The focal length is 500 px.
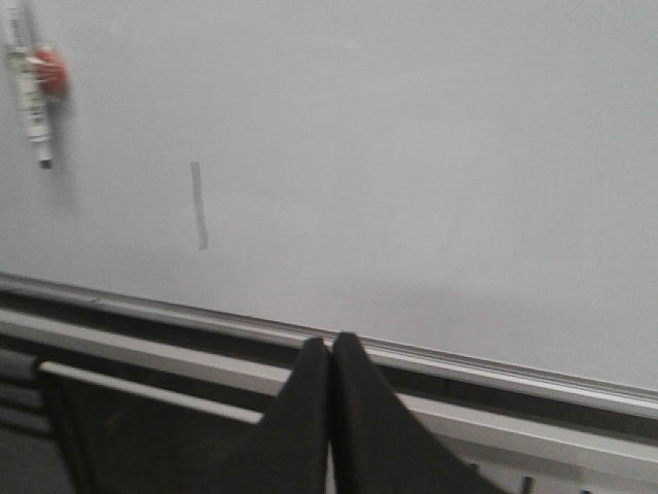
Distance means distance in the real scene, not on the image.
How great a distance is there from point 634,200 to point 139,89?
309 millimetres

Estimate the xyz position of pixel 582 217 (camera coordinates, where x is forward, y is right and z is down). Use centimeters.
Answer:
(28.0, 13.7, -1.0)

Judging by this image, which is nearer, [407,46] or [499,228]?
[407,46]

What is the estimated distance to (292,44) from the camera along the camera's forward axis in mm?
293

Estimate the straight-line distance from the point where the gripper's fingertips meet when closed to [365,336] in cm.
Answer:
25.4

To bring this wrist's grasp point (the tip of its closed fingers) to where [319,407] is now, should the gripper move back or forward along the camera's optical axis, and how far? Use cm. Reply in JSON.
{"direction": "back", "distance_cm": 3.4}

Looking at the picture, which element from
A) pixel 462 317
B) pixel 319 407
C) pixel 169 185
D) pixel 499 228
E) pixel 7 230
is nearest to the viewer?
pixel 319 407

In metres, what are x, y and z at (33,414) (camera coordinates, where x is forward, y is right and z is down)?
(0.584, -0.345, 0.204)

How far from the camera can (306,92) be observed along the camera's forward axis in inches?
11.88

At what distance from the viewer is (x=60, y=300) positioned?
1.541ft

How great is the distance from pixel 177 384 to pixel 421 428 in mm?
450

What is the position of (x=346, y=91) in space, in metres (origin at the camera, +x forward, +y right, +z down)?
(0.293, 0.008, -0.084)

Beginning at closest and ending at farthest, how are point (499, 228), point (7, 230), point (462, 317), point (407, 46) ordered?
1. point (407, 46)
2. point (499, 228)
3. point (462, 317)
4. point (7, 230)

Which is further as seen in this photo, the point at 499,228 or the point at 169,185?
the point at 169,185

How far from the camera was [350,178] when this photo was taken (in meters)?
0.316

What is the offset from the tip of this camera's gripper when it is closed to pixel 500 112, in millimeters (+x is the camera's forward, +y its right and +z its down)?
(153, 89, -98)

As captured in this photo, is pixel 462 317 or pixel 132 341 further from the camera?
pixel 132 341

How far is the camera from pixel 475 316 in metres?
0.328

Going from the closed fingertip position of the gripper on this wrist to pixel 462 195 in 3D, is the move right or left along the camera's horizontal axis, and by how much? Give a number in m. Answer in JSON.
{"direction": "right", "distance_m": 0.075}

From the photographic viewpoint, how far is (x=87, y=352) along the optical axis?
493mm

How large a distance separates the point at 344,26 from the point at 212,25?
84mm

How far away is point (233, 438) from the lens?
0.492 m

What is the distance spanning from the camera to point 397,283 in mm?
338

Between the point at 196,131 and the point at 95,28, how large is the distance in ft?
0.304

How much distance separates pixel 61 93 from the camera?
36.2 cm

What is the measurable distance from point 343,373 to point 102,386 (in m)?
0.522

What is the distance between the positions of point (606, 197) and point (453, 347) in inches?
5.38
